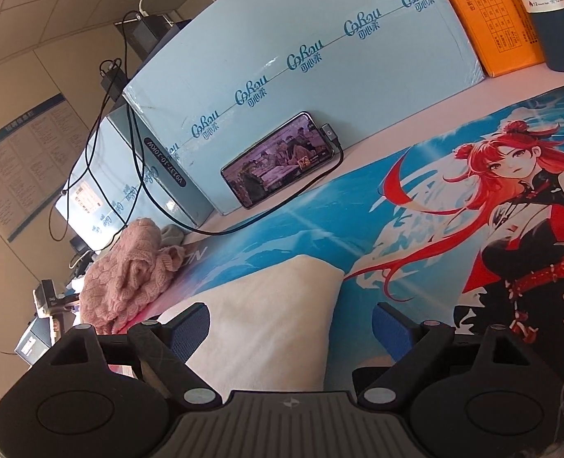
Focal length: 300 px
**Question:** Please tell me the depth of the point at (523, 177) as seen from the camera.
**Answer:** It's 16.3 cm away.

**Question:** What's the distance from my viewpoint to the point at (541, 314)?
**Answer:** 9.8 cm, roughly.

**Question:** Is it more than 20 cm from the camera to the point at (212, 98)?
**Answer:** yep

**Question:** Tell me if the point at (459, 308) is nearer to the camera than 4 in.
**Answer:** nope

